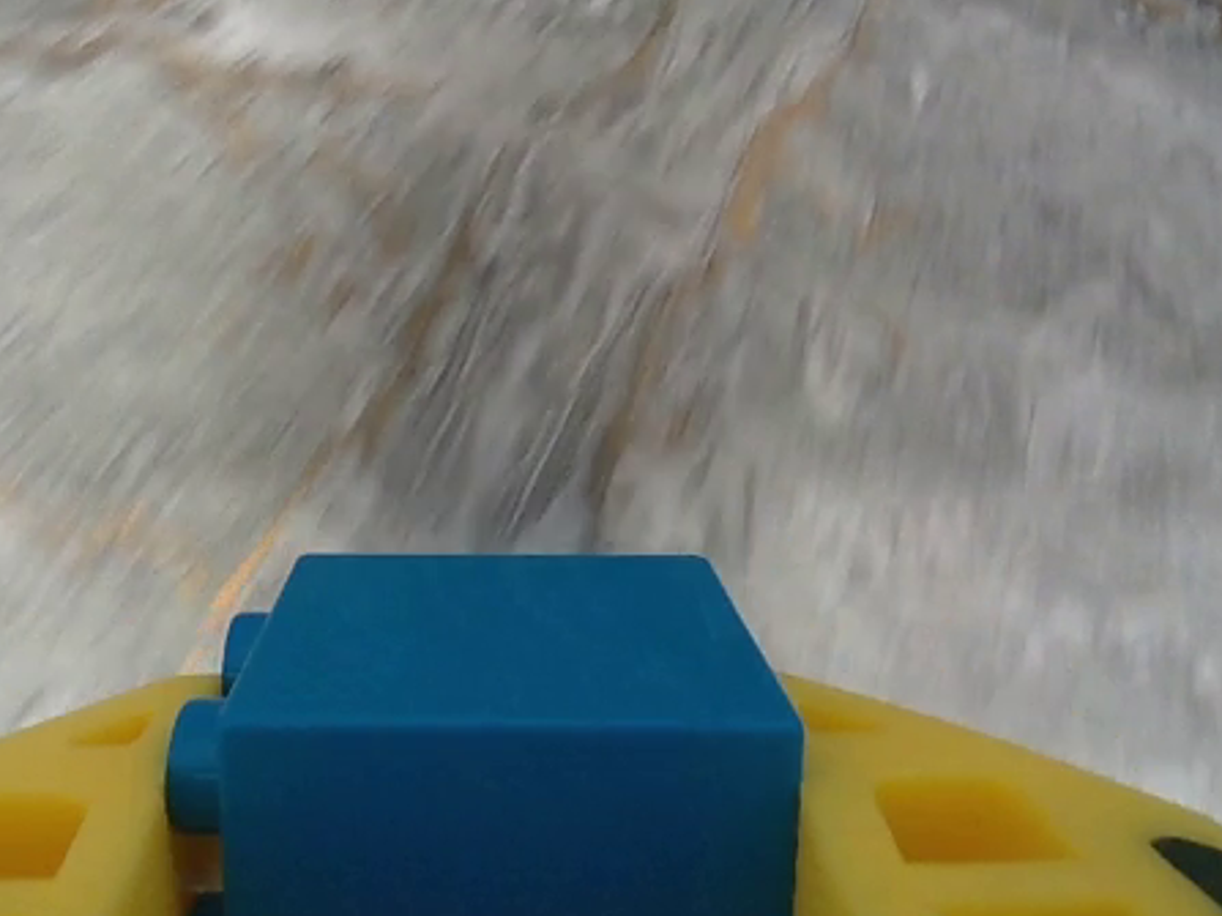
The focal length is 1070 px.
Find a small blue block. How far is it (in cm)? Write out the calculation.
Pixel: (504, 766)
Endpoints: (220, 766), (799, 766)
Apparent size = 799 − 220 = 579 px
Real size ≈ 3.8 cm
Distance = focal length × real size ÷ apparent size = 1070 × 3.8 ÷ 579 = 7.0 cm
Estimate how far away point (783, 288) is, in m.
0.125
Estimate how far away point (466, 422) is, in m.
0.126
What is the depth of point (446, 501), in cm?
12.7
